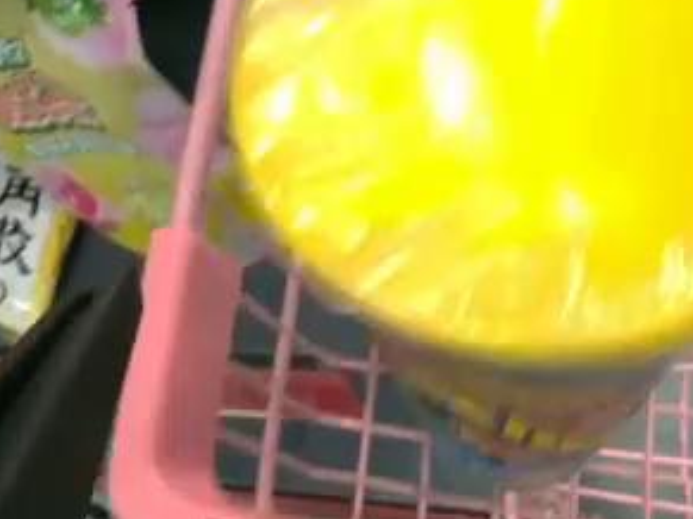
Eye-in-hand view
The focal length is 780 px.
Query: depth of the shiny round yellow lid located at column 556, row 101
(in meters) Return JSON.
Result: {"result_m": 0.079}
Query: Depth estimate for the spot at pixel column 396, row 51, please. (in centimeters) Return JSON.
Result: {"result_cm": 8.4}
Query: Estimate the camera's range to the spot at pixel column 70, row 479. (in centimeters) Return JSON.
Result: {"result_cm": 9.7}
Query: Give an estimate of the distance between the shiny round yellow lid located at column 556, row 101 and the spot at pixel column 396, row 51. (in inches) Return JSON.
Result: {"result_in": 0.7}
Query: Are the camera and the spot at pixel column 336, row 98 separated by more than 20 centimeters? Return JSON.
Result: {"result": false}
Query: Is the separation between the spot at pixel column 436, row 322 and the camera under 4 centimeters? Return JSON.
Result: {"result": false}
